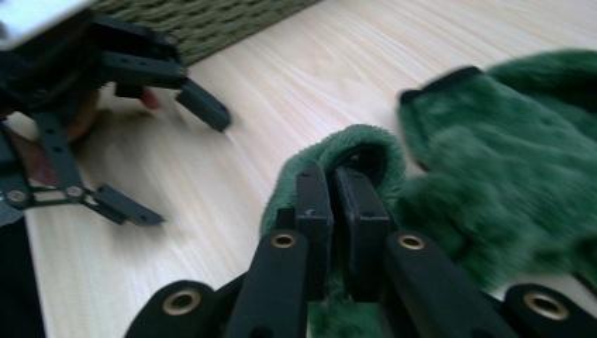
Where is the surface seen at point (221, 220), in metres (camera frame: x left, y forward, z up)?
(0.048, 0.194, -0.033)

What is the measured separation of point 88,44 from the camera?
0.18 metres

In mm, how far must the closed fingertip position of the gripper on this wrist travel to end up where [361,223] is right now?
41

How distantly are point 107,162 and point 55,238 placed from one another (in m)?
0.06

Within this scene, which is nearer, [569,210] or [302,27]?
[569,210]

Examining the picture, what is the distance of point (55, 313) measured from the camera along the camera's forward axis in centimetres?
17.4

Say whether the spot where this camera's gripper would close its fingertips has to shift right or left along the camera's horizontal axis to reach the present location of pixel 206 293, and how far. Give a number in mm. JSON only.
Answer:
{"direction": "left", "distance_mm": 26}

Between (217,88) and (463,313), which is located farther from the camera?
(217,88)

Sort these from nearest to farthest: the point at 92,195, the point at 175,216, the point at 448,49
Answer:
the point at 92,195, the point at 175,216, the point at 448,49

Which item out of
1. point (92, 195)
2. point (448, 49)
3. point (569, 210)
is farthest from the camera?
point (448, 49)

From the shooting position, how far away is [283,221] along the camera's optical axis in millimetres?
83

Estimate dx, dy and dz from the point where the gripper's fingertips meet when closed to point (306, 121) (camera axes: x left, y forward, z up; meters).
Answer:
(0.003, 0.117, 0.042)

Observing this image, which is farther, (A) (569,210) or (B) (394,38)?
(B) (394,38)

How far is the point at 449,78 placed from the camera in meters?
0.18

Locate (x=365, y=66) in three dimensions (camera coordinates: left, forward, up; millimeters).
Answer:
(-56, 255, 85)

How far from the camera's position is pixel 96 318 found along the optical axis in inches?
6.69

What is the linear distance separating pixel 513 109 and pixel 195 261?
20.0cm

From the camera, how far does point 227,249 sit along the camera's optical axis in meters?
0.18

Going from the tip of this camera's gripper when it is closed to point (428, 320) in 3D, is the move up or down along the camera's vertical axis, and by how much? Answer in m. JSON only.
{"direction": "down", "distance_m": 0.018}

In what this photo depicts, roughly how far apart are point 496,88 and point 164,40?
210 millimetres

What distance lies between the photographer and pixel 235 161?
0.22m

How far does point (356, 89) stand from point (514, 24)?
0.16m

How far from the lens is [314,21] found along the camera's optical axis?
11.72 inches

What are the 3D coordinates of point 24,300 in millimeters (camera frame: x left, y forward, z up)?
(241, 269, -116)

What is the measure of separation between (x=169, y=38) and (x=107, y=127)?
98 millimetres

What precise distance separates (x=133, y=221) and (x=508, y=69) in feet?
0.83

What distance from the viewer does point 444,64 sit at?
0.25 metres
